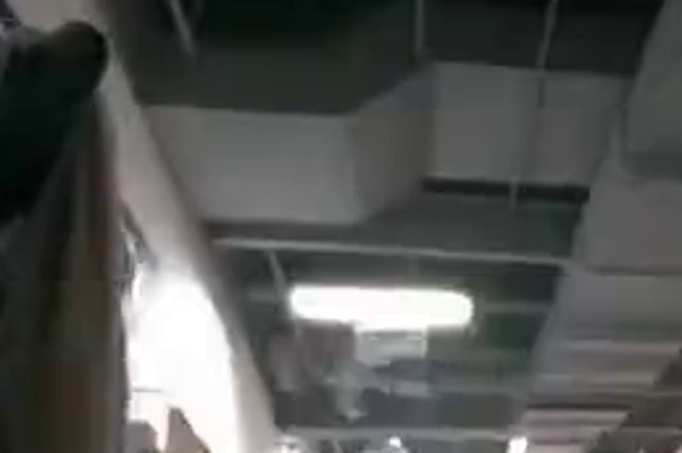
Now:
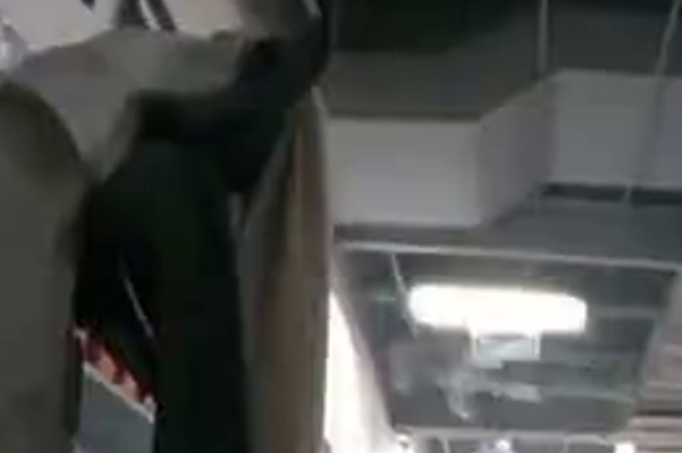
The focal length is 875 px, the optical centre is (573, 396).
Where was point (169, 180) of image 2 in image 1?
out of view
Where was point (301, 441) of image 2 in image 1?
out of view
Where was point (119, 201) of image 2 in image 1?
out of view
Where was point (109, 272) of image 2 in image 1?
out of view
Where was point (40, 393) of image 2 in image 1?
out of view
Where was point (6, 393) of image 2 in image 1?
out of view
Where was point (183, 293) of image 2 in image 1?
out of view
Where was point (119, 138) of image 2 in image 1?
out of view
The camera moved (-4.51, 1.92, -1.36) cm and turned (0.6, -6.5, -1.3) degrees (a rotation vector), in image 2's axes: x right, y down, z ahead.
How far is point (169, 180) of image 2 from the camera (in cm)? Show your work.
Match in image 1: out of view, so can't triangulate
Depth: about 37.6 cm
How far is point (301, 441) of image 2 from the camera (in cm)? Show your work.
Match in image 1: out of view, so can't triangulate
Depth: about 45.6 cm
